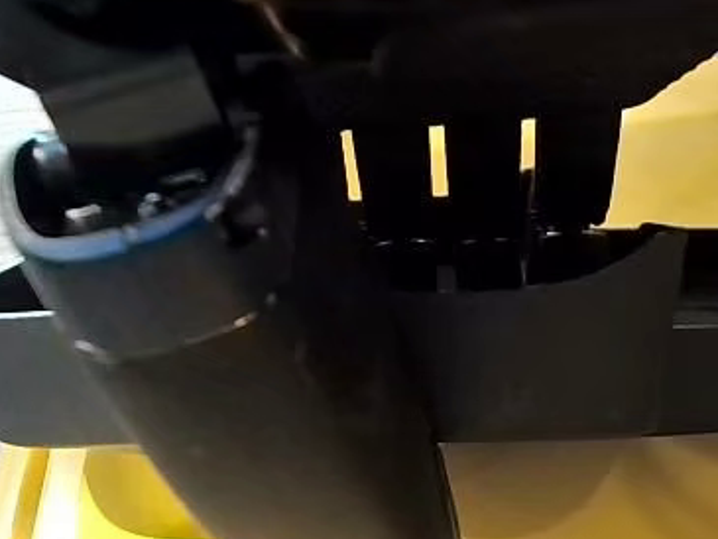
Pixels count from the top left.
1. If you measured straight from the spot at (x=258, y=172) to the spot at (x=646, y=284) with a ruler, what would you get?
0.065 m
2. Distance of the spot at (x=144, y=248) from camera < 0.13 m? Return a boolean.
true
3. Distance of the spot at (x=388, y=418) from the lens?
0.084 m
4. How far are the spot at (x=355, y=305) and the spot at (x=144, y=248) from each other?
0.026 m
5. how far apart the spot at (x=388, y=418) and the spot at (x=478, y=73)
0.047 m
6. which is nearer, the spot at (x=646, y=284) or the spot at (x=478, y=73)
the spot at (x=478, y=73)
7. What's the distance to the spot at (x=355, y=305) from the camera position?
0.078 m
